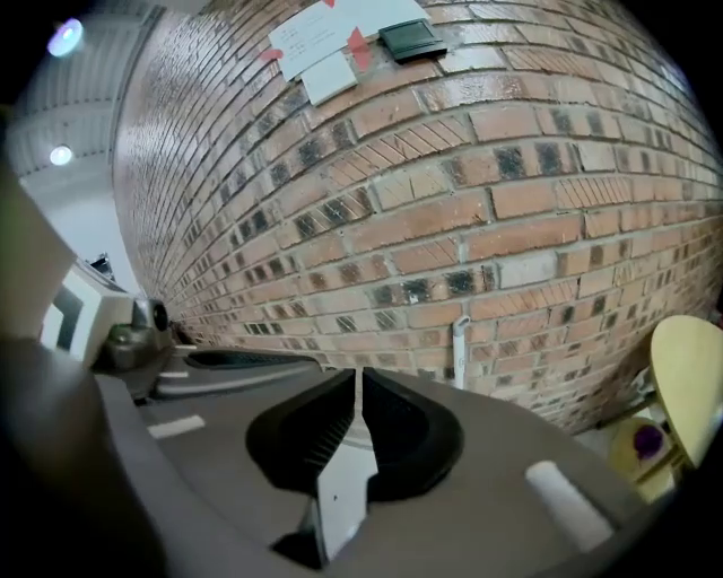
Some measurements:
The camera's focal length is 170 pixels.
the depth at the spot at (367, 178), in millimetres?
Roughly 257 millimetres

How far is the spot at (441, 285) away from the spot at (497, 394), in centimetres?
Roughly 39.2 centimetres

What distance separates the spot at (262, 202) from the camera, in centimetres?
Roughly 33.4 centimetres

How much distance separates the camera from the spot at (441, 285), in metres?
Roughly 0.295 metres

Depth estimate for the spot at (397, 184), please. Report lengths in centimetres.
Roughly 24.7 centimetres

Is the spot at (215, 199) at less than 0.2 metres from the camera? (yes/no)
No

